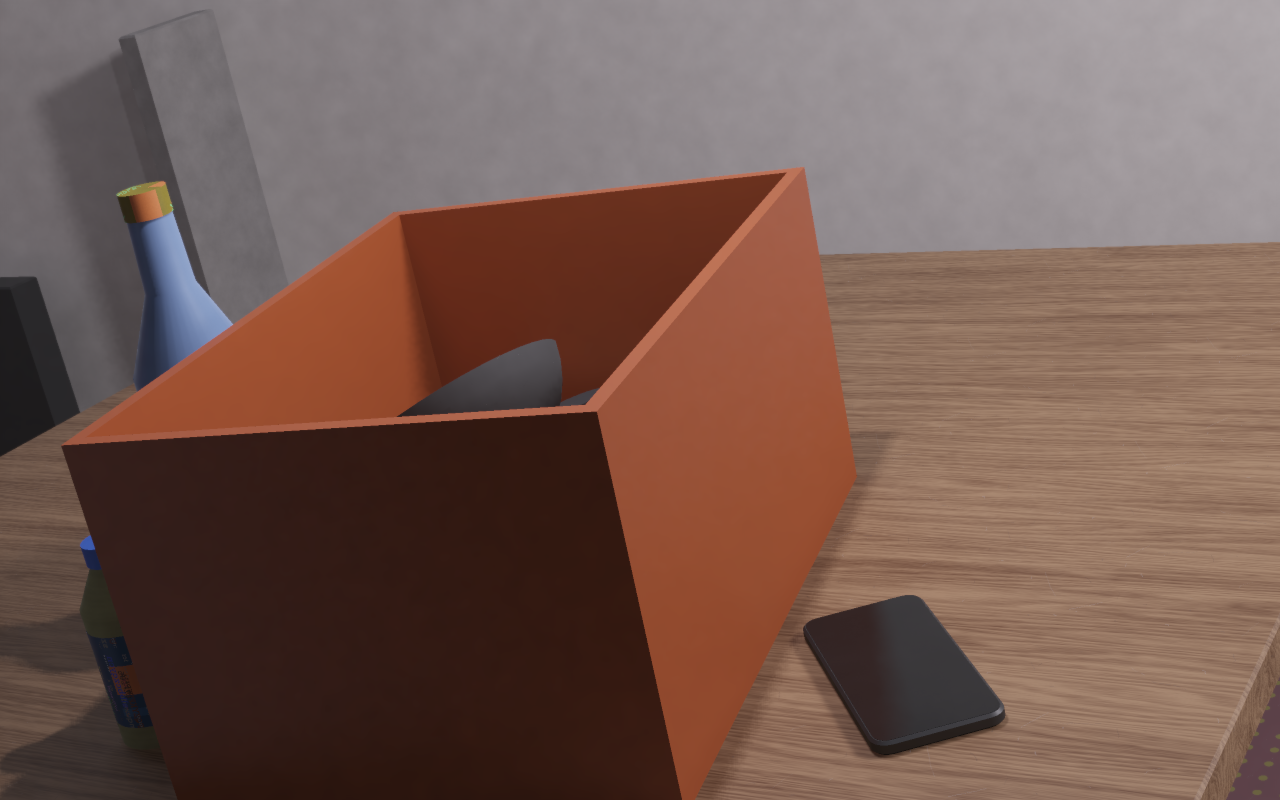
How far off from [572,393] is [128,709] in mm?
379

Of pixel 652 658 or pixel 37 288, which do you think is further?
pixel 37 288

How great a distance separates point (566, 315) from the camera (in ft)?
4.22

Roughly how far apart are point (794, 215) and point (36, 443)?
855 mm

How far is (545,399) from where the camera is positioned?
41.79 inches

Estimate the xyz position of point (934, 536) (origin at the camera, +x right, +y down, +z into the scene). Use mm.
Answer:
(184, 85, 1165)

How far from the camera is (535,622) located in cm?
91.0

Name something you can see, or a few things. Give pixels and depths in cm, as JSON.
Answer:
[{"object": "phone", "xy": [902, 675], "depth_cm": 99.8}]

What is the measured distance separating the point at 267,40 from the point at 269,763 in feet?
9.13

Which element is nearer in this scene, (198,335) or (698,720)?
(698,720)

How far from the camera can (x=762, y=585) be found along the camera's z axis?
3.493ft

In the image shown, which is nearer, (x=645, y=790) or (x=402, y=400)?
(x=645, y=790)

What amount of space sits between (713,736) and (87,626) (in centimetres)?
38.1

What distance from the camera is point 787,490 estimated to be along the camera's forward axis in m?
1.12

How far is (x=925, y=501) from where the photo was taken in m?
1.22

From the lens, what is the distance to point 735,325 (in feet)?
3.44

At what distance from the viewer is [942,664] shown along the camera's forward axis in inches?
39.39

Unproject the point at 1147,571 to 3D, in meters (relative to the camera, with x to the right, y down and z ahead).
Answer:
(0.291, 0.098, 1.069)
